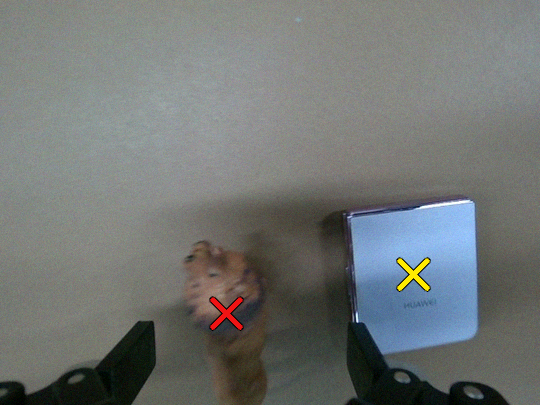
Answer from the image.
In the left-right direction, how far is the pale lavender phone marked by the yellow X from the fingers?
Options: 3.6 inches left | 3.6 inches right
3.6 inches right
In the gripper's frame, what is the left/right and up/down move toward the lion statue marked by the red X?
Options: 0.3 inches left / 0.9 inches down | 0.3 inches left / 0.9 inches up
0.3 inches left / 0.9 inches up
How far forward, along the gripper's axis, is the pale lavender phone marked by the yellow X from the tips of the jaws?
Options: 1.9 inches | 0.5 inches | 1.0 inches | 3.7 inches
1.0 inches
